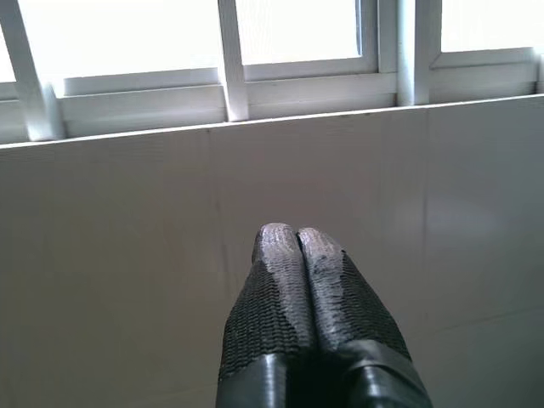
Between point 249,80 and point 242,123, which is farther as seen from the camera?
point 249,80

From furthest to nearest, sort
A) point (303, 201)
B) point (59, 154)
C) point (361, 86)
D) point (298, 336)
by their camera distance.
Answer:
point (361, 86), point (303, 201), point (59, 154), point (298, 336)

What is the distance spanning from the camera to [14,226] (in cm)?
25.2

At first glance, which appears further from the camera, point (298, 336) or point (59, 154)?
point (59, 154)

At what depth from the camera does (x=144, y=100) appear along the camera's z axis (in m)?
0.318

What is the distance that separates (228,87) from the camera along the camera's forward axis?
1.009ft

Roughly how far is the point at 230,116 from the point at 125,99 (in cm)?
9.7

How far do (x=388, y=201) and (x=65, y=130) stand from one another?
29.7 centimetres

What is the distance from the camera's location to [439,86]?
37.5 cm

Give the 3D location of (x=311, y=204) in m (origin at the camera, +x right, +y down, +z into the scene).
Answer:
(0.033, 0.001, 0.296)

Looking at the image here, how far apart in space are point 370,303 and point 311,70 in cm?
32.5

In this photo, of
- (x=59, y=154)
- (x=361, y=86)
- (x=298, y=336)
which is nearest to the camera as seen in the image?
(x=298, y=336)

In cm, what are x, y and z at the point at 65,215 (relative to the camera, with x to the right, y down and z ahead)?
(-15.5, 0.9, 25.8)

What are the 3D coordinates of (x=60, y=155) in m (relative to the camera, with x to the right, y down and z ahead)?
(-0.151, -0.035, 0.245)

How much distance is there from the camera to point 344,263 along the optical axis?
7.3cm

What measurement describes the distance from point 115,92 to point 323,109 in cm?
20.0

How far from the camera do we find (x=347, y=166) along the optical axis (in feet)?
0.966

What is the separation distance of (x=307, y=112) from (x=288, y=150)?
9.2cm

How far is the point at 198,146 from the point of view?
26.4 cm

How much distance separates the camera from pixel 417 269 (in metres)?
0.343

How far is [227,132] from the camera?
266 millimetres

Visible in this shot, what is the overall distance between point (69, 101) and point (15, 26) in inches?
2.48

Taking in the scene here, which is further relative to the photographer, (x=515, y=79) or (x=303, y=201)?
(x=515, y=79)
